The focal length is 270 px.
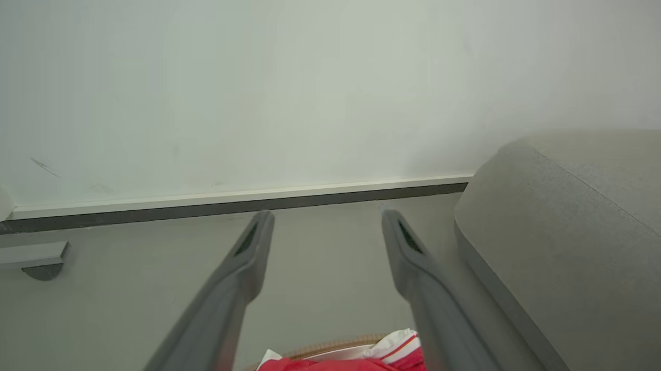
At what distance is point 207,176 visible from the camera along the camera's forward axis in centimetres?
62.7

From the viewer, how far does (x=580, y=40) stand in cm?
66.5

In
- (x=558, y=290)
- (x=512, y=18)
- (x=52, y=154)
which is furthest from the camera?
(x=512, y=18)

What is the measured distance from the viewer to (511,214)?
0.478 metres

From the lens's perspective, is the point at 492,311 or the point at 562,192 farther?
the point at 492,311

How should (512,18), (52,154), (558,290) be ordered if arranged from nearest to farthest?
1. (558,290)
2. (52,154)
3. (512,18)

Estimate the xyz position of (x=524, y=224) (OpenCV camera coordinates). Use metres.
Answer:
(0.330, 0.066, 0.454)

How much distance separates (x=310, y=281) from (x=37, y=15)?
657 millimetres

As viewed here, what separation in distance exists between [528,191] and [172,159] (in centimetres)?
69.6

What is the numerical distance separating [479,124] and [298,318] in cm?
68.4

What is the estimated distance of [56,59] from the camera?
0.417m

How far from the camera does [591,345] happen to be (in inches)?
14.02

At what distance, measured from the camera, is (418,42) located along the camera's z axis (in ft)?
1.876

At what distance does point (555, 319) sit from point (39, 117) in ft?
3.122

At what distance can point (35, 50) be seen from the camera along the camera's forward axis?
0.401 m

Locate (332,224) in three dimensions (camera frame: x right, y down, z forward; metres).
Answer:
(0.007, 0.105, 0.722)

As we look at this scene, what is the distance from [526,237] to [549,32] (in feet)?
1.695

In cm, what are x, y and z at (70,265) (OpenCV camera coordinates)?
(-55.4, 17.0, 52.6)

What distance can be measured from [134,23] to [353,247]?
0.617 metres

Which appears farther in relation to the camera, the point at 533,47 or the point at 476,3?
the point at 533,47

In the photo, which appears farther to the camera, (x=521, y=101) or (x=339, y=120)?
(x=521, y=101)

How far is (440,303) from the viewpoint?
66 mm

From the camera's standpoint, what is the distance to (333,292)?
0.563m
